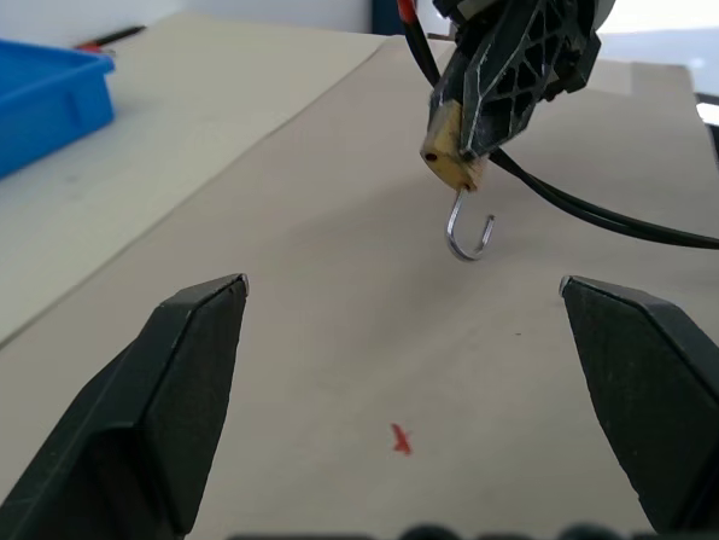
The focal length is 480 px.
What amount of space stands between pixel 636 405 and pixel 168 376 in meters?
0.072

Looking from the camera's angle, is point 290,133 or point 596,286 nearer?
point 596,286

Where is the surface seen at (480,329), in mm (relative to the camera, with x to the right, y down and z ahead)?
(63, 31, 248)

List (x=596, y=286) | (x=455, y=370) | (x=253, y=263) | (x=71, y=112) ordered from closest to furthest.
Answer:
(x=596, y=286) → (x=455, y=370) → (x=253, y=263) → (x=71, y=112)

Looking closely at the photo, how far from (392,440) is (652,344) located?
0.144 meters

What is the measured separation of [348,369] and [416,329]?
0.044m

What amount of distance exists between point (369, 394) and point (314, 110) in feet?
1.137

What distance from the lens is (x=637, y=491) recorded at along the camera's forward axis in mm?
75

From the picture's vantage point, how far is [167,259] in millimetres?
301

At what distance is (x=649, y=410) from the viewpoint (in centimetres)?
7.3

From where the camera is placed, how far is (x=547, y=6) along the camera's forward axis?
0.155 metres

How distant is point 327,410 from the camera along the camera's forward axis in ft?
0.694

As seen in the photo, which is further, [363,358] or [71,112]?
[71,112]

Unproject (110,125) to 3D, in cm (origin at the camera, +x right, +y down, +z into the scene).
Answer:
(-24.9, -14.5, 47.5)

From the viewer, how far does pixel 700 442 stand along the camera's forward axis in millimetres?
63

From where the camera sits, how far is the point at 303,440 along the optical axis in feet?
0.656

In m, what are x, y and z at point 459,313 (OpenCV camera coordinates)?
(0.053, 0.023, 0.256)

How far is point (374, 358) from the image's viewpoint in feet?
0.768

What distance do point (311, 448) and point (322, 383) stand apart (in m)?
0.033

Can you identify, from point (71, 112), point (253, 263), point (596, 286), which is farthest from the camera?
point (71, 112)

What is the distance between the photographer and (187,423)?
0.230ft

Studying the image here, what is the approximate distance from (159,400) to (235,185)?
326 millimetres

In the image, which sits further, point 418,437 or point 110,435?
point 418,437
